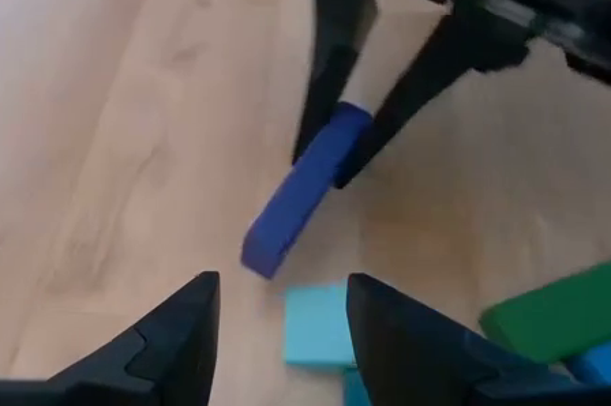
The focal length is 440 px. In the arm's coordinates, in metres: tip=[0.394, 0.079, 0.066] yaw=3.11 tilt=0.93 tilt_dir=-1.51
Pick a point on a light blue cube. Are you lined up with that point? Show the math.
Light blue cube: pixel (318, 342)
Spot straight below the gripper: (295, 358)
Offset right in the picture ~ 0.009 m
Offset up in the picture ~ 0.005 m
Picture right, in the arm's axes = (cos(yaw), sin(yaw)) = (cos(3.11), sin(3.11)) = (-1.000, 0.032)
Picture up, in the arm's axes = (-sin(yaw), cos(yaw)) = (-0.032, -1.000)
Move = offset right * picture right + offset up * picture up = 0.009 * (-1.000, 0.032) + 0.005 * (-0.032, -1.000) = (-0.009, -0.005) m
Target = tip + move = (0.394, 0.079) + (-0.009, -0.005) = (0.385, 0.074) m
Length of the move = sqrt((-0.009)**2 + (-0.005)**2) = 0.010 m
Lined up (within 0.02 m)? 0.010 < 0.02, so yes
